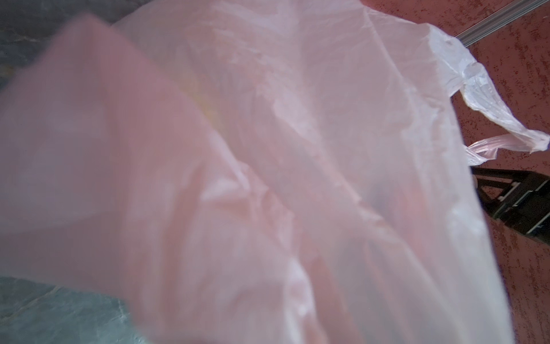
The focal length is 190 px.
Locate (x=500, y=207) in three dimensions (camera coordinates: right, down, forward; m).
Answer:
(0.140, 0.021, 0.119)

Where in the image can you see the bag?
[297,149]

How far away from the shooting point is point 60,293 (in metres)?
0.15

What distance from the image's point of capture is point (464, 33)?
600 millimetres

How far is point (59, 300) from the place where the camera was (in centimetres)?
15.2

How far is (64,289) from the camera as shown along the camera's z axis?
0.15 m

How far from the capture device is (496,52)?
0.56 m

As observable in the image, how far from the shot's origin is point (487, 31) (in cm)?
57.0

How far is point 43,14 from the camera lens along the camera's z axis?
0.17 m

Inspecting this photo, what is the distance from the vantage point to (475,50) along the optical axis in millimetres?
599
